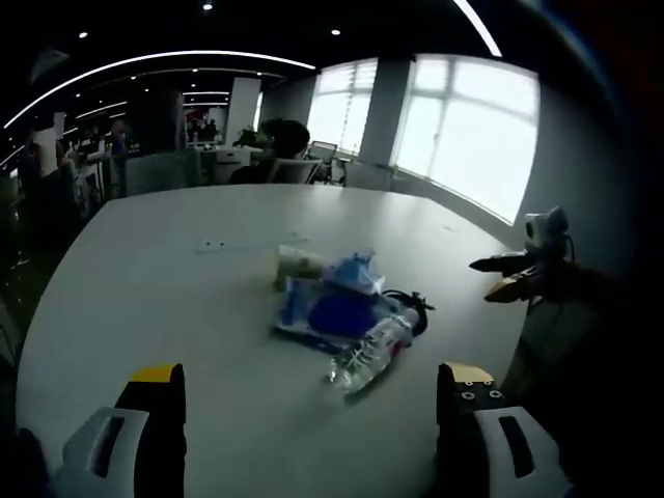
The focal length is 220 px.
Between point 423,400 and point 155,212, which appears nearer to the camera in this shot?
point 423,400

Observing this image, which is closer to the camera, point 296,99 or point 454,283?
point 454,283

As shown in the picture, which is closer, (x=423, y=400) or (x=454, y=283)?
(x=423, y=400)

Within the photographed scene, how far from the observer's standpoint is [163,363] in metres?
0.234

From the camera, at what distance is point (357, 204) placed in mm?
924

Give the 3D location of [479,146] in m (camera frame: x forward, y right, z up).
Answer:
(1.639, 1.639, 1.213)

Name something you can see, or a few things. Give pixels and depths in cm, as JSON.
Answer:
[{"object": "white table", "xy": [145, 301], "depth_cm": 31.7}]

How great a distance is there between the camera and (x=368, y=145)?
9.650ft

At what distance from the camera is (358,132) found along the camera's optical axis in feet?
10.220

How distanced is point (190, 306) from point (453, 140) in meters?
2.728

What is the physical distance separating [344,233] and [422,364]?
44.1cm

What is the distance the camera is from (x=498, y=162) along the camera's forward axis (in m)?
1.504

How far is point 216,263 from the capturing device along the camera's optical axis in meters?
0.451

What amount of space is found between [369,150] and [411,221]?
8.550 feet

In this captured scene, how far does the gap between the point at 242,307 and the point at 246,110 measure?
628.1 centimetres

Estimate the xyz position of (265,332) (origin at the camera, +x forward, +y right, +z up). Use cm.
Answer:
(32.8, -9.3, -11.1)

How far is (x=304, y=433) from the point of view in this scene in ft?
0.678

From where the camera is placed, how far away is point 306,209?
0.786 meters
